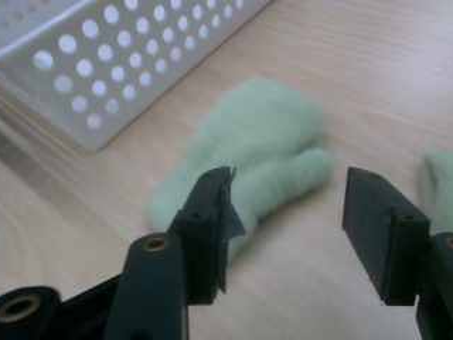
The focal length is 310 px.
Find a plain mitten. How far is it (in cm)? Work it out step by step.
Location: (258, 146)
Endpoints: (193, 136), (287, 202)
Apparent size = √((287 − 193)² + (202 − 136)²) = 115 px
Actual size ≈ 6.5 cm
Depth = focal length × actual size / apparent size = 310 × 6.5 / 115 = 17.5 cm
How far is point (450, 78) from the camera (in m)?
0.203
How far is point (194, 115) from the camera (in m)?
0.217
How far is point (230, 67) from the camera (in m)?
0.241
